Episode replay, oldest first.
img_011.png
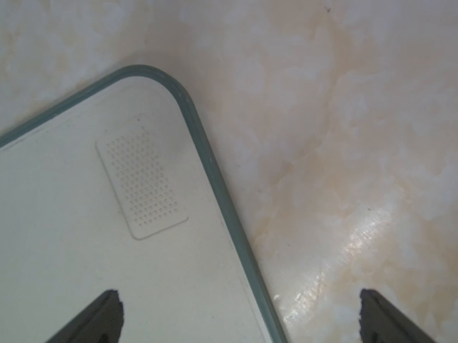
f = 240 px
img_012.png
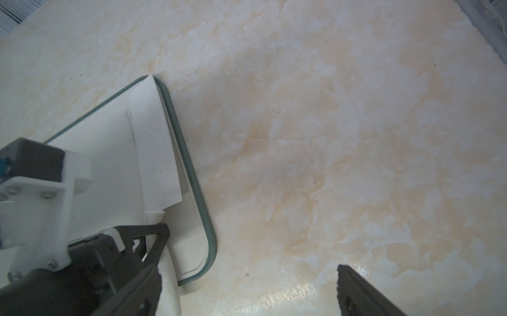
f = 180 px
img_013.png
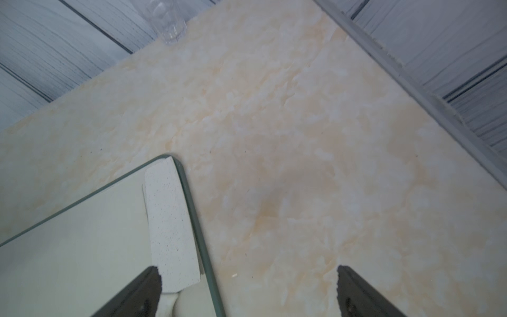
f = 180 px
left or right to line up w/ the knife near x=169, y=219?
Left, as far as I can tell.
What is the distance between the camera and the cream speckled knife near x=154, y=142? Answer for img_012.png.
It's about 24.9 cm away.
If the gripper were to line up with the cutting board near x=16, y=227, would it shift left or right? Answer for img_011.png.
Going by the photo, left.
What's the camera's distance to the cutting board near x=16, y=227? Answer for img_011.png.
It's about 18.3 cm away.
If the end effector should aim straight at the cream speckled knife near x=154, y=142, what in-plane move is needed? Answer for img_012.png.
Approximately 13.7 cm to the left and 0.1 cm up.
